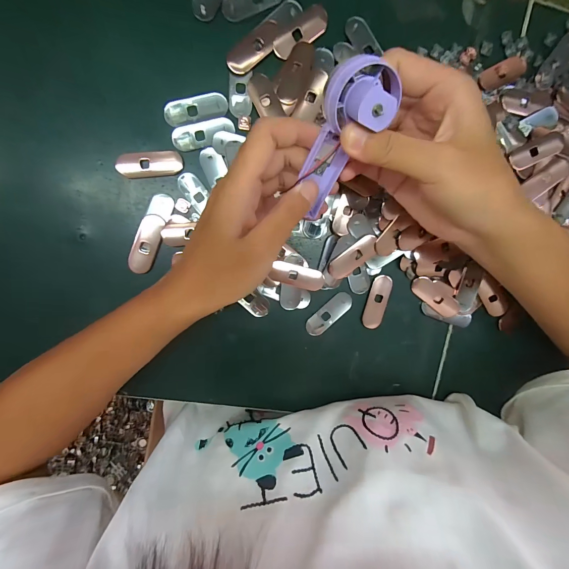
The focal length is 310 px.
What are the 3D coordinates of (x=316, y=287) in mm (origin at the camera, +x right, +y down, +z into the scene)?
(28, 3, 274)

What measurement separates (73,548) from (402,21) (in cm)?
45.1

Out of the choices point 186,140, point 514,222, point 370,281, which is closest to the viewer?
point 514,222

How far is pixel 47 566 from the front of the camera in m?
0.176

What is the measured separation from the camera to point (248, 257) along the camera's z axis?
0.593 feet

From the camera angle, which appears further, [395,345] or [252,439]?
[395,345]

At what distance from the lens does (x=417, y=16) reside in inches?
9.95

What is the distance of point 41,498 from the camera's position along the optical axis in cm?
21.2

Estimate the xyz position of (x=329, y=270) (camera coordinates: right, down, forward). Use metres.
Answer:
(0.040, -0.013, 0.274)

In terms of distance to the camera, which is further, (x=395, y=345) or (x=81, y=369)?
(x=395, y=345)

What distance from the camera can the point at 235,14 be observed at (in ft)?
0.783

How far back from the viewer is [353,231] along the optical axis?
0.266m

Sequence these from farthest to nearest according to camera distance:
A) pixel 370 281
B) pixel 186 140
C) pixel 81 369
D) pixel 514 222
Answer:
pixel 370 281, pixel 186 140, pixel 81 369, pixel 514 222

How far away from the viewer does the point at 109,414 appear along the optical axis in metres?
0.957

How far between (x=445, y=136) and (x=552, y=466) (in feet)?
0.754

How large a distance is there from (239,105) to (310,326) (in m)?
0.196

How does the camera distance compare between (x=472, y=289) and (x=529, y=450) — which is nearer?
(x=529, y=450)

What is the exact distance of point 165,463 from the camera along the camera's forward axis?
0.841 ft

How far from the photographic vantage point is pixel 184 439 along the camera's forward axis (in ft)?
0.918

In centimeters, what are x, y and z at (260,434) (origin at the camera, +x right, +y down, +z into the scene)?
(-2.1, 12.6, 25.7)

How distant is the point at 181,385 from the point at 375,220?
0.238 meters

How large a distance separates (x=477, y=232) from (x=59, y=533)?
0.328m

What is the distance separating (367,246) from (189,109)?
186 millimetres
